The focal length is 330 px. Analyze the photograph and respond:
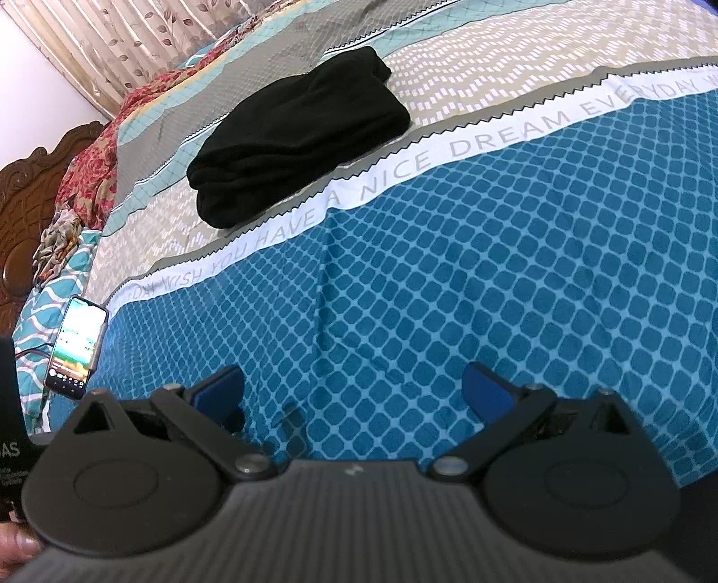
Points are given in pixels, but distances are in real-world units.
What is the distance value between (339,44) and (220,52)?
0.704 m

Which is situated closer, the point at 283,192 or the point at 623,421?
the point at 623,421

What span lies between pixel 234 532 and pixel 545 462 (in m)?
0.057

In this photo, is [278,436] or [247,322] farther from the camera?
[247,322]

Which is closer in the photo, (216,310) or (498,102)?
(498,102)

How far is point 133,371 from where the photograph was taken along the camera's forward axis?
0.964ft

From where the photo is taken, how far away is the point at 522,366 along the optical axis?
0.428 feet

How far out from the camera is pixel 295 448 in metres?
0.168

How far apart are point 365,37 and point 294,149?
33.8 centimetres

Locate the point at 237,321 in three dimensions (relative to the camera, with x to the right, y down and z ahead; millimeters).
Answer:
(-90, 22, 256)

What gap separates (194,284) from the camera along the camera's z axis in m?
0.332

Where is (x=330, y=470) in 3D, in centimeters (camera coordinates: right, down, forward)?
(-0.4, 3.3, 5.7)

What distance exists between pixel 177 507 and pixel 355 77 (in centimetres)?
33.1

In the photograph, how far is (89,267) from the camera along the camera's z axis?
0.713m

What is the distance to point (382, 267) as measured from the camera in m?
0.201

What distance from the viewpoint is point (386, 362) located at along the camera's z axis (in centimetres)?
16.9

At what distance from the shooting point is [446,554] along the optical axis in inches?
1.42

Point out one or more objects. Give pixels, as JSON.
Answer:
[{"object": "carved wooden headboard", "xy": [17, 215]}]
